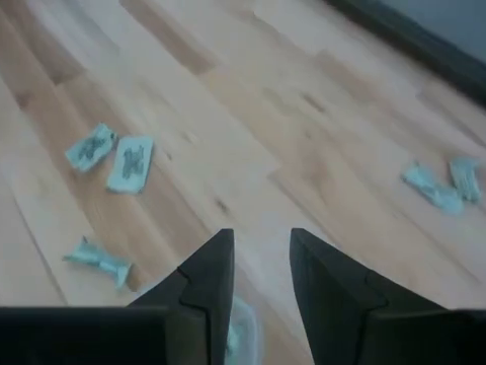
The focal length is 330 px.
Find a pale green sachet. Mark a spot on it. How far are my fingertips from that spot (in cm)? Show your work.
Where the fingertips would meet: pixel (263, 240), depth: about 10.9 cm
Pale green sachet: pixel (91, 148), depth: about 32.6 cm
Forward = object depth - fingertip depth = 32.6 - 10.9 = 21.7 cm
Right of the fingertips: about -14.9 cm
Down from the fingertips: about -5.4 cm
Distance = sqrt(forward^2 + right^2 + down^2) = sqrt(21.7^2 + (-14.9)^2 + (-5.4)^2) = 26.9 cm
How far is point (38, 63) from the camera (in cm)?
38.9
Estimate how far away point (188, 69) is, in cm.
38.7
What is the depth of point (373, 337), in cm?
5.7
